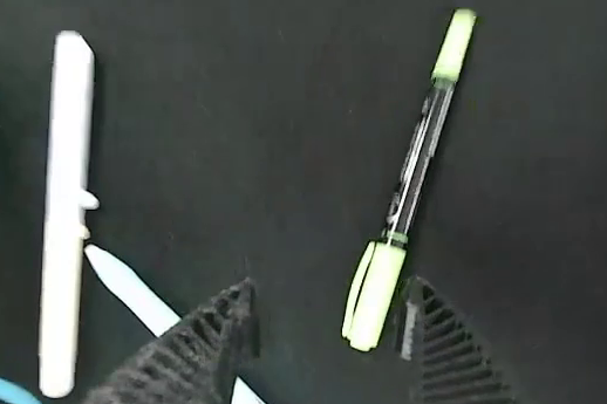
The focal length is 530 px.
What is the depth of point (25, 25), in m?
0.222
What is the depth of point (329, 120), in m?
0.219
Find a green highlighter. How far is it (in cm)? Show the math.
Location: (410, 179)
Edge pixels: (355, 348), (456, 10)
Apparent size = √((456 − 355)² + (348 − 10)²) = 353 px
Real size ≈ 14.2 cm
Distance from the camera = focal length × real size / apparent size = 530 × 14.2 / 353 = 21.3 cm
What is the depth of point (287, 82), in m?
0.220
